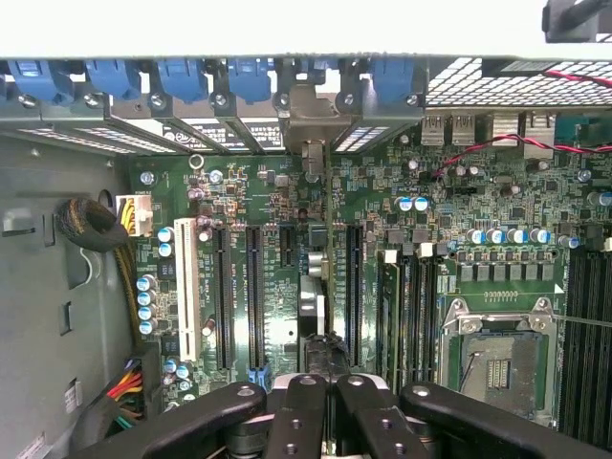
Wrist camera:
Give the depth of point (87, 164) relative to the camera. Around 19.4 cm.
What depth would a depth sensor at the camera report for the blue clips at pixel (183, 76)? Around 10.6 cm.
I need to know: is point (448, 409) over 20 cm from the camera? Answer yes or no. No.
